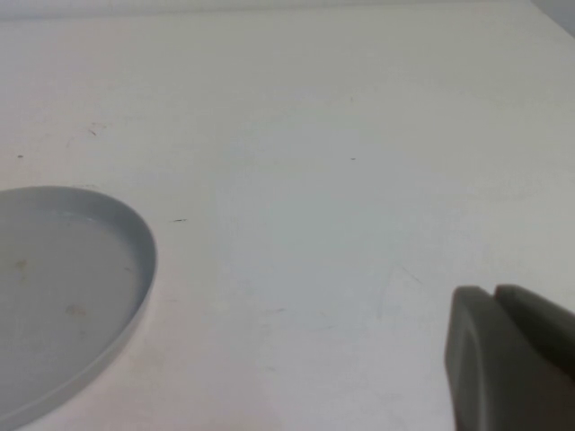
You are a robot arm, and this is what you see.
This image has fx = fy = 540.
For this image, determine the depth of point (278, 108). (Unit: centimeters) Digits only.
49.9
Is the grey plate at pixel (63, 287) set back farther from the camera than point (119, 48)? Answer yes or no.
no
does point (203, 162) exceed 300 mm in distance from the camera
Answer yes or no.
yes
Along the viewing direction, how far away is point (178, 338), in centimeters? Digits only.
29.8
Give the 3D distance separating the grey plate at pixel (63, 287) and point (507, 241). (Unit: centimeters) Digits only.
27.7
